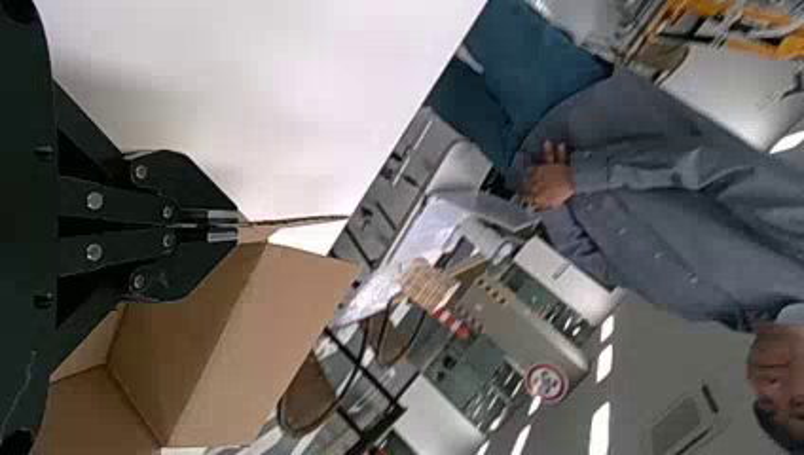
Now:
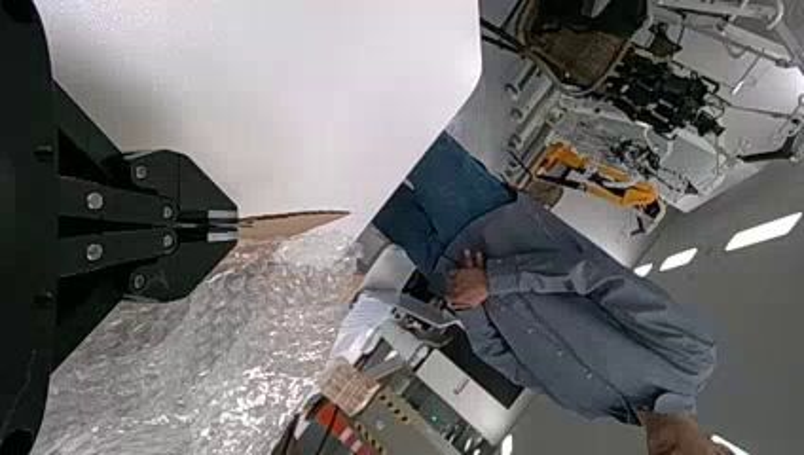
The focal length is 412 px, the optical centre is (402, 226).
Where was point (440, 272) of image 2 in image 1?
[517, 168]
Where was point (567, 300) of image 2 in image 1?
[673, 196]
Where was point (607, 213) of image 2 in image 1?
[750, 72]
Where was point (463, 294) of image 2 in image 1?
[542, 194]
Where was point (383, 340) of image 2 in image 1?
[465, 238]
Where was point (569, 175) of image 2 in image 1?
[701, 28]
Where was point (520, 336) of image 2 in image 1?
[610, 237]
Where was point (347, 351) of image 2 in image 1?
[426, 252]
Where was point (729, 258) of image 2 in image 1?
out of view
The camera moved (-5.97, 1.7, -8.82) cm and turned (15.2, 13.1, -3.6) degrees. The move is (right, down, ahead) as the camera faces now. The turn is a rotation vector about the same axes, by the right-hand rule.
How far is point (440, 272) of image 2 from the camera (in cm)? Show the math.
Same point in image 1: (517, 168)
Lens distortion: small
Corrected for the turn = (517, 168) rotated by (-15.2, -13.1, 3.6) degrees = (419, 283)
Disparity in x = 419 - 440 = -21 px
Pixels from centre = 419 - 402 = 17 px
Depth = (focal length × move right - pixels from centre × move ahead) / disparity = (412 × (-5.97) - 17 × (-8.82)) / (-21) = (-2459.64 - (-149.94)) / (-21) = -2309.7 / (-21) = 110.0 cm
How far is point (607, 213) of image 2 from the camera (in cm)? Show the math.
Same point in image 1: (750, 72)
Lens distortion: small
Corrected for the turn = (750, 72) rotated by (-15.2, -13.1, 3.6) degrees = (605, 216)
Disparity in y = 216 - 213 = 3 px, too small to triangulate
Estimated depth ≈ 691.8 cm
